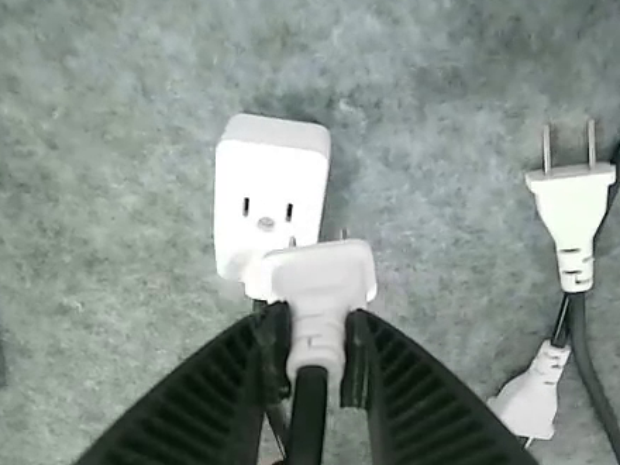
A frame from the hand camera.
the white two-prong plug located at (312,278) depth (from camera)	142 mm.
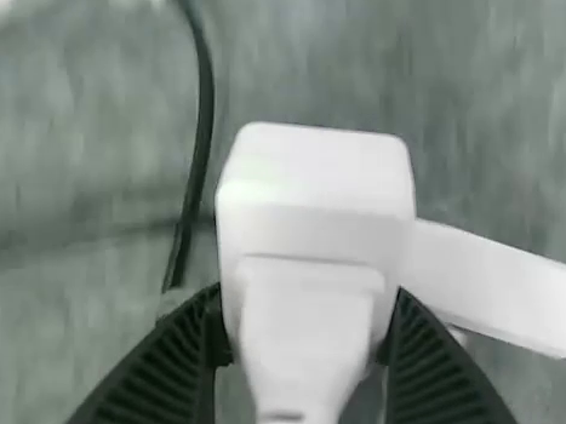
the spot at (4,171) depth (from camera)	149 mm.
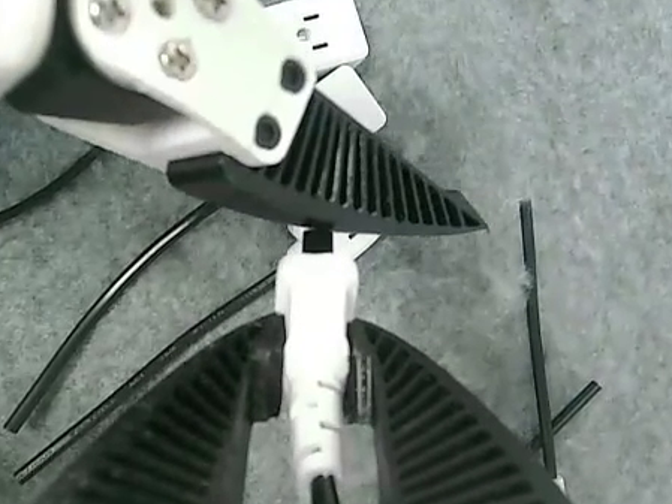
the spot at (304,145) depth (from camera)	135 mm.
